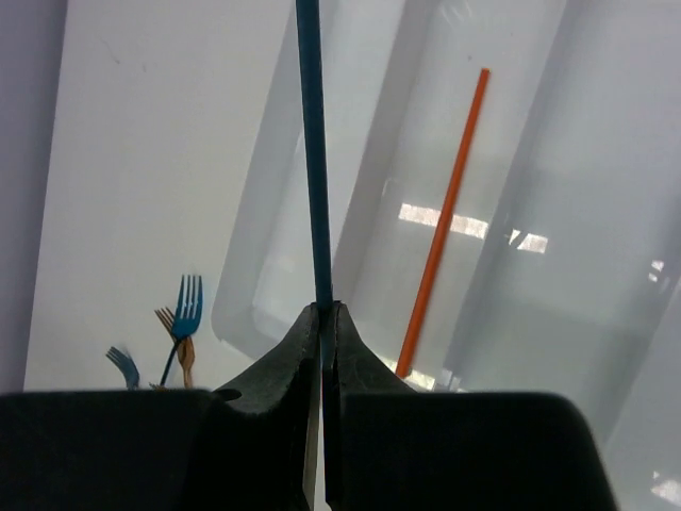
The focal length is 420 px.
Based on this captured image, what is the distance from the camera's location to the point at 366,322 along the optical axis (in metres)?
0.279

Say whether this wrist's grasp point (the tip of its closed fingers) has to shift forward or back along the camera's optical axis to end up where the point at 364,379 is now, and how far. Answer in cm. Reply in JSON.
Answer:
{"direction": "back", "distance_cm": 6.6}

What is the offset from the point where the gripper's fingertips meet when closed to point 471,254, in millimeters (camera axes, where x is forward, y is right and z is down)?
(94, 80, -21)

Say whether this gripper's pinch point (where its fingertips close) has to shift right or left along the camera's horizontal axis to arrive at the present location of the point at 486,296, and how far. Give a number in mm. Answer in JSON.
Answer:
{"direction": "right", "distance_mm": 87}

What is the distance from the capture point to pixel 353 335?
11.1cm

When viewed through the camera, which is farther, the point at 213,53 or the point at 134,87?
the point at 134,87

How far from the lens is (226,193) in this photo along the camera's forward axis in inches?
14.28

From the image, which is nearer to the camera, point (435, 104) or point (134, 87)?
point (435, 104)

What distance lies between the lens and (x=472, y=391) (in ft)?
0.785

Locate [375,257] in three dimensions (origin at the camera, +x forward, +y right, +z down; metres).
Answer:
(0.277, 0.021, -0.001)

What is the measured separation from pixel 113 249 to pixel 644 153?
477 millimetres

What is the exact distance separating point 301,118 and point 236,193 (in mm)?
86

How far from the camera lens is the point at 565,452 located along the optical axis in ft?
0.101

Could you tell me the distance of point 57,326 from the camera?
1.740 ft

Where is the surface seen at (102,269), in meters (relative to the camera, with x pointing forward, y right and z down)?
(0.473, -0.272, 0.013)

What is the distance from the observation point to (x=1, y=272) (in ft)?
1.802

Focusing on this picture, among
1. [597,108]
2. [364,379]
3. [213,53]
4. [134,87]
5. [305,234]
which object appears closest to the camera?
[364,379]

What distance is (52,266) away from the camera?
21.15 inches

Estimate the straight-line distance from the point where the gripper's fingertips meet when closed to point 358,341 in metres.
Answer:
0.043

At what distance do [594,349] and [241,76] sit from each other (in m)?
0.325

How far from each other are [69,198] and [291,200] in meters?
0.355

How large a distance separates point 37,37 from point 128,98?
17.3 cm

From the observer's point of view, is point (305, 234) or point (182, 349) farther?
point (182, 349)

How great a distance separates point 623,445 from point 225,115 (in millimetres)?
359

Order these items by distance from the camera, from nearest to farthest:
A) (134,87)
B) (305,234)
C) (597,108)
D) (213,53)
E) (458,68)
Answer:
(597,108) → (458,68) → (305,234) → (213,53) → (134,87)

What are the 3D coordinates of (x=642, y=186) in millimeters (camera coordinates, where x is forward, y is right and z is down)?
(198, 143, -34)

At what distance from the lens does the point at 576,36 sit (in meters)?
0.212
